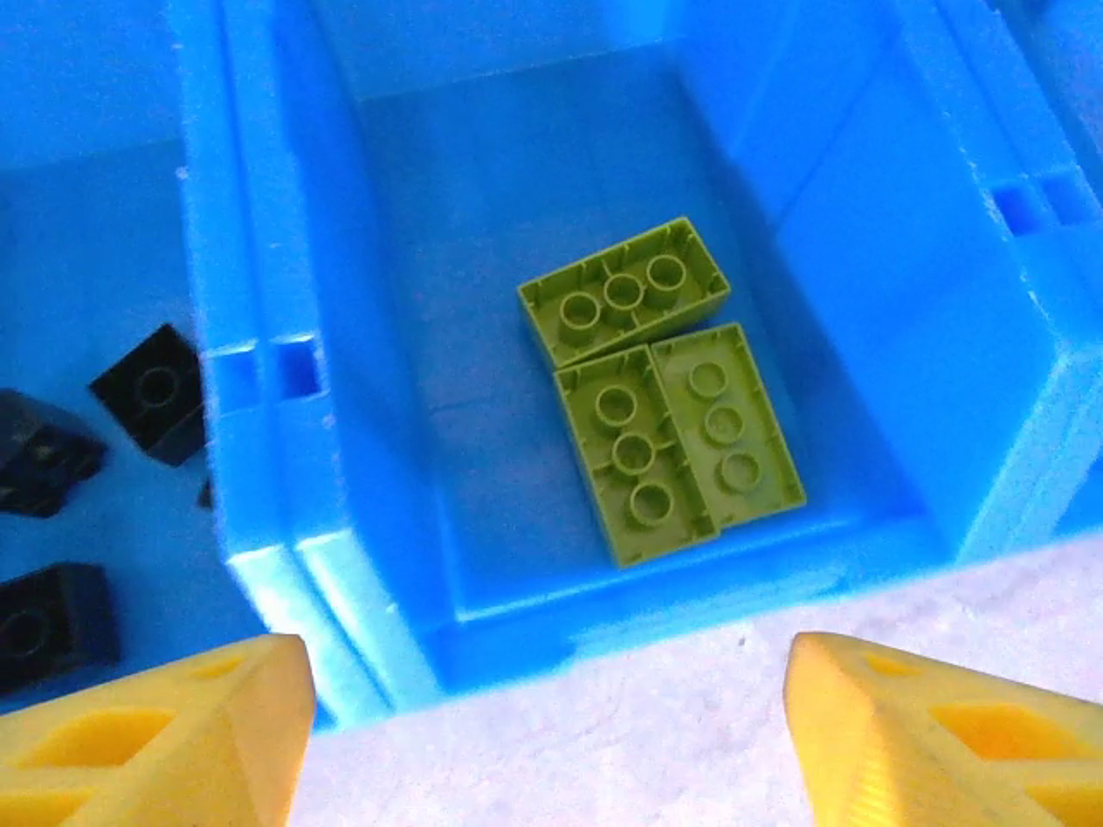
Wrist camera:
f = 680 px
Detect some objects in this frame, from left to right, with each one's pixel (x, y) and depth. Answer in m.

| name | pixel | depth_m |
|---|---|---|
| black toy brick | [45, 448] | 0.204 |
| black toy brick | [57, 619] | 0.193 |
| black toy brick | [155, 393] | 0.215 |
| olive green toy brick | [648, 498] | 0.209 |
| olive green toy brick | [662, 281] | 0.234 |
| olive green toy brick | [722, 414] | 0.222 |
| blue plastic bin | [898, 202] | 0.160 |

